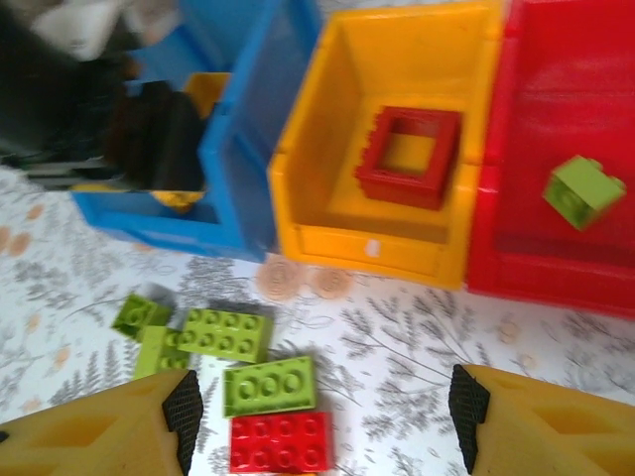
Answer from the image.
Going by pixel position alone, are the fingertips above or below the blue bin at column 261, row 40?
below

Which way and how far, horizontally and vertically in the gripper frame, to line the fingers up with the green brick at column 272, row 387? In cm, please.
3 cm left; 13 cm down

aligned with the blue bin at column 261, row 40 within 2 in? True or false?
false

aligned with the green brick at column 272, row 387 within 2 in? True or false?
false

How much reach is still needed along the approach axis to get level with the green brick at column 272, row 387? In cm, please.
12 cm

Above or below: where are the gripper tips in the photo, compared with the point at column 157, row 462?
above

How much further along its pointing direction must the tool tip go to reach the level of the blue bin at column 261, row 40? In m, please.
0.20 m

